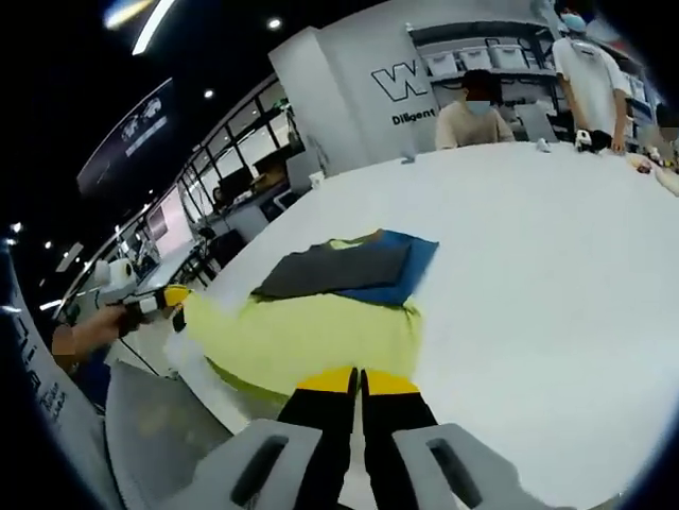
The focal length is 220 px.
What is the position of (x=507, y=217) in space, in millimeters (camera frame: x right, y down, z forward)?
(294, -91, 341)

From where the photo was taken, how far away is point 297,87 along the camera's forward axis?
6.895 ft

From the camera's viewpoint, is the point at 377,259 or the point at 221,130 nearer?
the point at 377,259

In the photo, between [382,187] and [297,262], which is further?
[382,187]

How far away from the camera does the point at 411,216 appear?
1.573 feet

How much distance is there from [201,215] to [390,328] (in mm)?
6355

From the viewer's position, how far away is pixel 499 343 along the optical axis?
0.616 ft

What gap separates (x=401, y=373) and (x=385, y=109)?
2.85 meters

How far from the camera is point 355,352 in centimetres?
23.9

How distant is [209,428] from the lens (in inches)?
8.44

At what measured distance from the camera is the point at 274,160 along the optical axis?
335.1 centimetres

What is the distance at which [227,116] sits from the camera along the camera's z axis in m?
3.27

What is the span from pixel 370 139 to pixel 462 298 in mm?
2775

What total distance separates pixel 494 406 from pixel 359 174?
104.0 cm

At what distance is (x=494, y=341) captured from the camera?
192mm

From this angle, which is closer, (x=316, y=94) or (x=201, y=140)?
(x=316, y=94)

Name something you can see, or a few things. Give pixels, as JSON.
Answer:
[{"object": "yellow-green shirt", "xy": [308, 336]}]

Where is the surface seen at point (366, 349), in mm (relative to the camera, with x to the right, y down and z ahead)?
(17, 92, 238)
